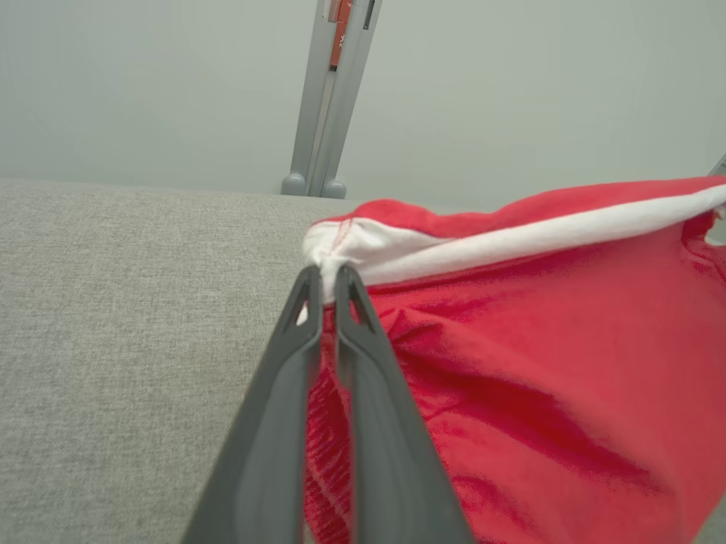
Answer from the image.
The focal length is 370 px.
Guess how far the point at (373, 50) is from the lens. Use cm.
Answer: It's about 50.1 centimetres away.
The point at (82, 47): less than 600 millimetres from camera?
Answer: yes
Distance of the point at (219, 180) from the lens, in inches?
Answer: Somewhere near 22.2 inches.
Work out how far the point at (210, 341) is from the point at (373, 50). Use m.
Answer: It's about 0.488 metres.
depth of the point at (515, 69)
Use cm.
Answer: I'd say 58.3 centimetres.
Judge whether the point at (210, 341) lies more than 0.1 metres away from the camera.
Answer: yes
